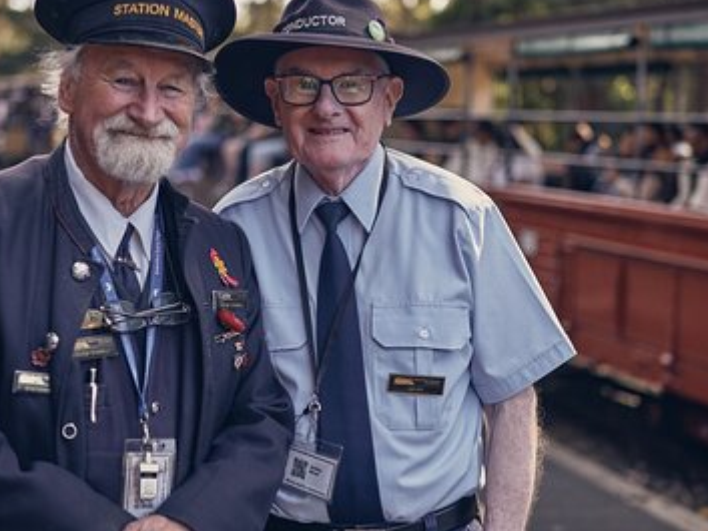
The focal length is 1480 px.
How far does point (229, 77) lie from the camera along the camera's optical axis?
10.4 feet

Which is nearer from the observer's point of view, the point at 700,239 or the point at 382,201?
the point at 382,201

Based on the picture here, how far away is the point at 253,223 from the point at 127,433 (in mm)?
640

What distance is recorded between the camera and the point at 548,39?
1155 centimetres

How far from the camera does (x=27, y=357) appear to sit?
96.8 inches

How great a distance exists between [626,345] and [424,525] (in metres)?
6.94

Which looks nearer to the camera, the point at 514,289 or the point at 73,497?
the point at 73,497

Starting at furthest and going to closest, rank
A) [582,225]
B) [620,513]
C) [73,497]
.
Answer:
[582,225], [620,513], [73,497]

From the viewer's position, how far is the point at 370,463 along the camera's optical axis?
2.85 meters

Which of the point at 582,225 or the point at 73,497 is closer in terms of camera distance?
the point at 73,497

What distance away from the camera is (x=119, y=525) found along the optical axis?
8.01 ft

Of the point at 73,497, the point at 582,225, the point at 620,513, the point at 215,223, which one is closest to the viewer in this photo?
the point at 73,497

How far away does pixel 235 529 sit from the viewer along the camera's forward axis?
2541 mm

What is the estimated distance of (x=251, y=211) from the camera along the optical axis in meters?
3.04

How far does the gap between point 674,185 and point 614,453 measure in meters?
2.20

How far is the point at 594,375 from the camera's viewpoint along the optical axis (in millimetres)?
11928

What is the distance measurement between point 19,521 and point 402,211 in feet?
3.35

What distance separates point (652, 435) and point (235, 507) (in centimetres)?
805

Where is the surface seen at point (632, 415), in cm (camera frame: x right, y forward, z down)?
(210, 1105, 113)

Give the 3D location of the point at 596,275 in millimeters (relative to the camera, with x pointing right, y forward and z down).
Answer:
(1677, 10153, 70)

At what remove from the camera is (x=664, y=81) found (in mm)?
14391

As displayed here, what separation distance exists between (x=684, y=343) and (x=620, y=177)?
3.05m

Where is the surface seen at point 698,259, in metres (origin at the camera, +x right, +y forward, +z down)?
(2.08, 8.83, -0.04)
